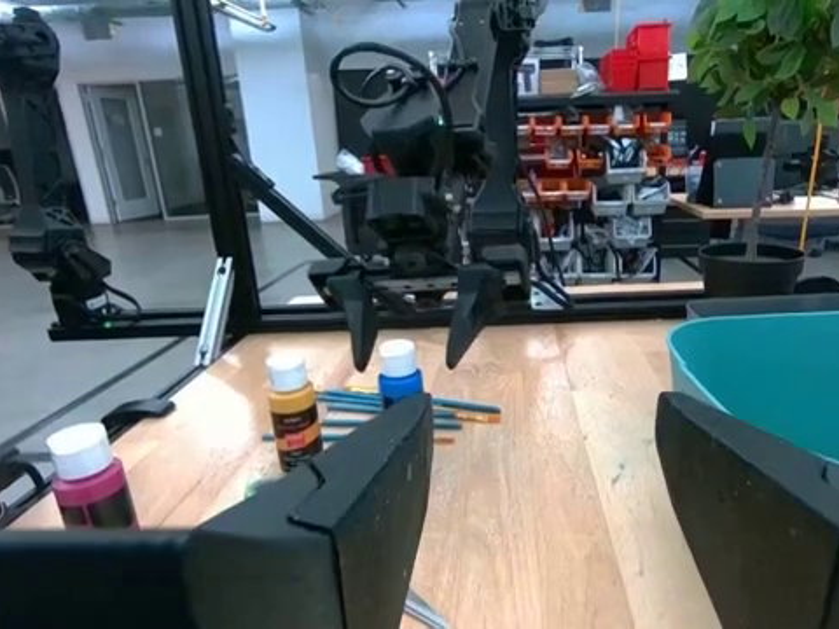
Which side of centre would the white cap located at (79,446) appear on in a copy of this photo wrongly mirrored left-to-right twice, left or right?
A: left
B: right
A
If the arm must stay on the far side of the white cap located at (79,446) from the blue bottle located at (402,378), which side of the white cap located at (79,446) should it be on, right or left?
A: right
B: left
B
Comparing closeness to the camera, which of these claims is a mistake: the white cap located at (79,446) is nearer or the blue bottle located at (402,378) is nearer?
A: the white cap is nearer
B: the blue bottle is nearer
B
